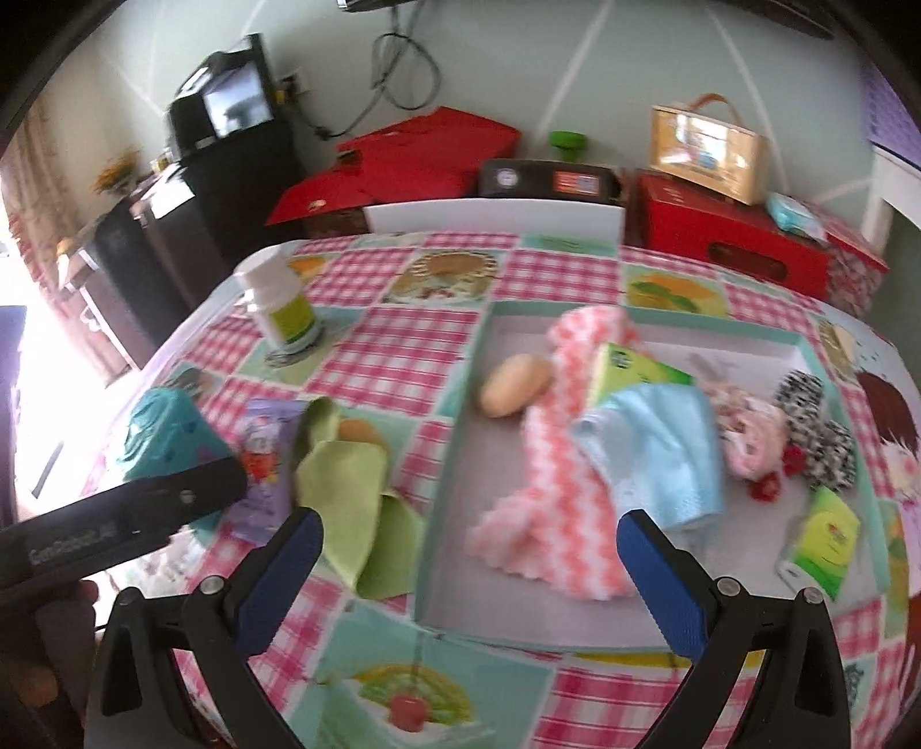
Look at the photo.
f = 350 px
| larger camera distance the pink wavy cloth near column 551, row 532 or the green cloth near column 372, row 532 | The green cloth |
